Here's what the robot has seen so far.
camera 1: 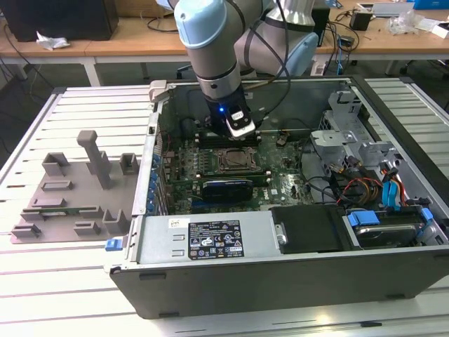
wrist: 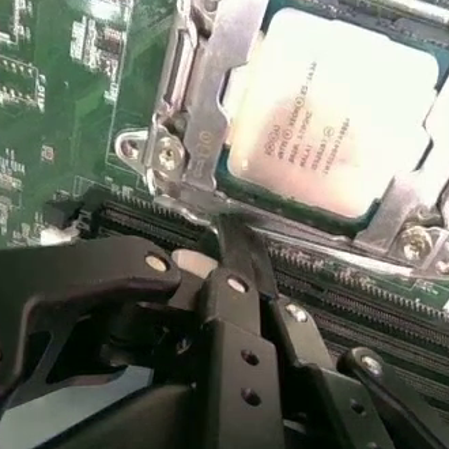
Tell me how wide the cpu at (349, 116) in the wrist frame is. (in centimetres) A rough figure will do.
4
